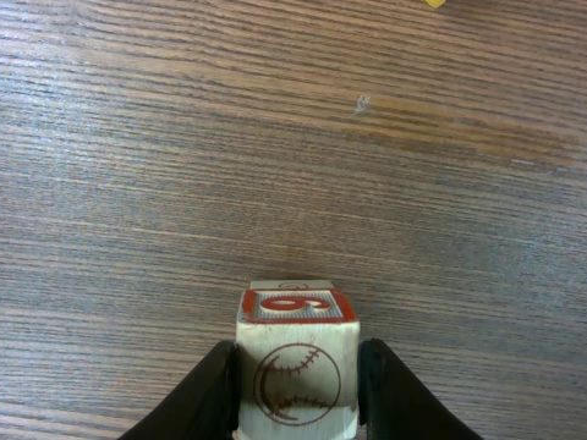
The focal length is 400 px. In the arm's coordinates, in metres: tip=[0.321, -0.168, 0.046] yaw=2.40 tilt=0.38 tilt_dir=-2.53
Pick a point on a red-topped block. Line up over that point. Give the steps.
Red-topped block: pixel (296, 375)
Where the gripper would land: (298, 361)
Offset right in the picture: about -0.001 m
Offset up in the picture: about -0.002 m
Picture right, in the arm's axes = (cos(yaw), sin(yaw)) = (cos(2.40), sin(2.40)) = (-0.737, 0.675)
Picture up, in the arm's axes = (-sin(yaw), cos(yaw)) = (-0.675, -0.737)
Move = offset right * picture right + offset up * picture up = -0.001 * (-0.737, 0.675) + (-0.002) * (-0.675, -0.737) = (0.002, 0.001) m
Target = tip + move = (0.321, -0.168) + (0.002, 0.001) = (0.323, -0.167) m
Length of the move = sqrt(0.002^2 + 0.001^2) = 0.002 m
Already lined up (within 0.02 m)? 0.002 < 0.02, so yes
